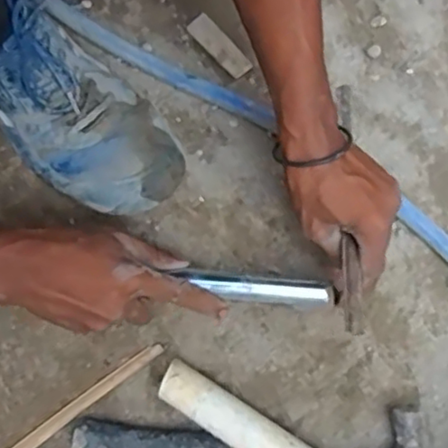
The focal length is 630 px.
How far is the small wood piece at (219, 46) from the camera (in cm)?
61.0
